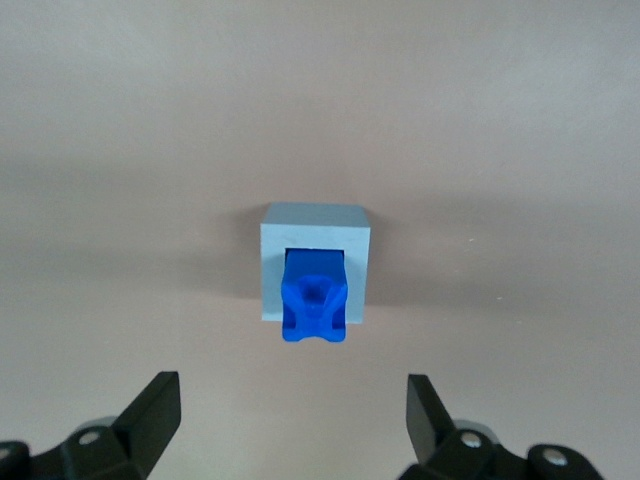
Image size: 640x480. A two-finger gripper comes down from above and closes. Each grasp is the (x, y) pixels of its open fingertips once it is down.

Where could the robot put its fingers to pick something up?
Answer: [[259, 301], [369, 303]]

